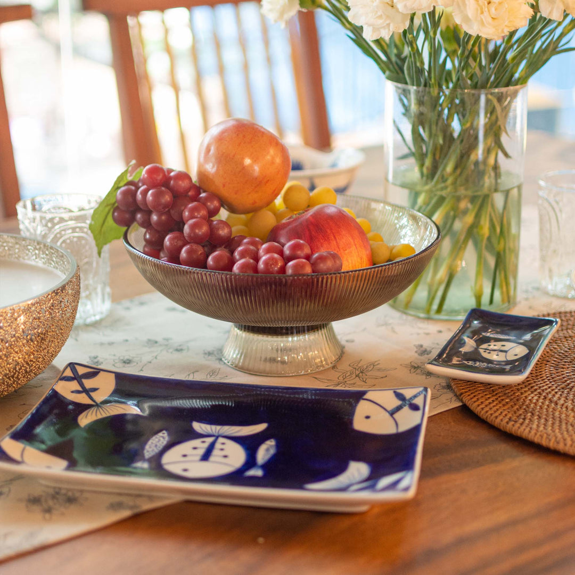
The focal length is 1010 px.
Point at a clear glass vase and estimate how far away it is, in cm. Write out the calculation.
Position in the image: (459, 190)
Edge pixels: (452, 90), (464, 316)
Span in pixels = √((464 - 452)² + (316 - 90)²) = 226 px
Actual span ≈ 20.7 cm
Depth = focal length · actual span / span in pixels = 1010 · 20.7 / 226 = 92.5 cm
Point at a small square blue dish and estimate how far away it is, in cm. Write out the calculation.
Position in the image: (493, 347)
Edge pixels: (425, 366), (556, 328)
Span in pixels = √((556 - 425)² + (366 - 328)²) = 136 px
Actual span ≈ 11.1 cm
Depth = focal length · actual span / span in pixels = 1010 · 11.1 / 136 = 82.4 cm
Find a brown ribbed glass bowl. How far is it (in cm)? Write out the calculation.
Position in the image: (294, 294)
Edge pixels: (174, 301), (432, 255)
Span in pixels = √((432 - 174)² + (301 - 255)²) = 262 px
Actual span ≈ 20.3 cm
Depth = focal length · actual span / span in pixels = 1010 · 20.3 / 262 = 78.3 cm
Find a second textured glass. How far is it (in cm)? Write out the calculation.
Position in the image: (76, 239)
Edge pixels: (46, 196), (107, 313)
Span in pixels = √((107 - 46)² + (313 - 196)²) = 132 px
Actual span ≈ 12.5 cm
Depth = focal length · actual span / span in pixels = 1010 · 12.5 / 132 = 95.6 cm
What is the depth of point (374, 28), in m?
0.812
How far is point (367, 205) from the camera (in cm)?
94.9
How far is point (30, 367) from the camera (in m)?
0.761
